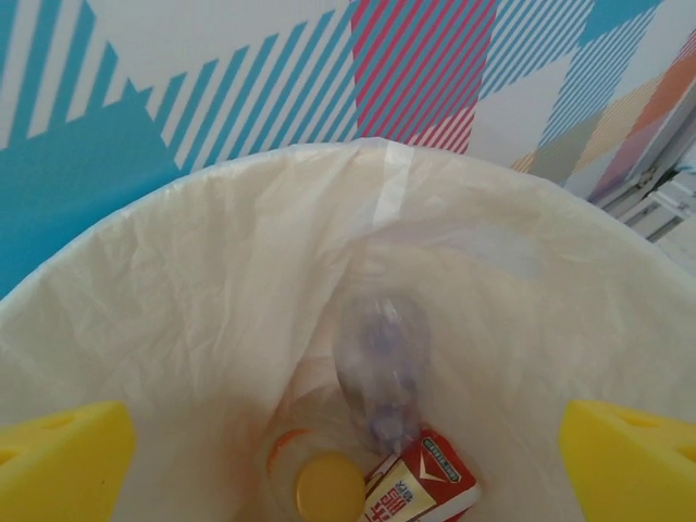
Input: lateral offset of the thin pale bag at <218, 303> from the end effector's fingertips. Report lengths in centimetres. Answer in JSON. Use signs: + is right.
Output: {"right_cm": -6.5}
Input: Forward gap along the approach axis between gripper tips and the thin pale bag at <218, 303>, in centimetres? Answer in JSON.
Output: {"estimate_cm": 12.3}
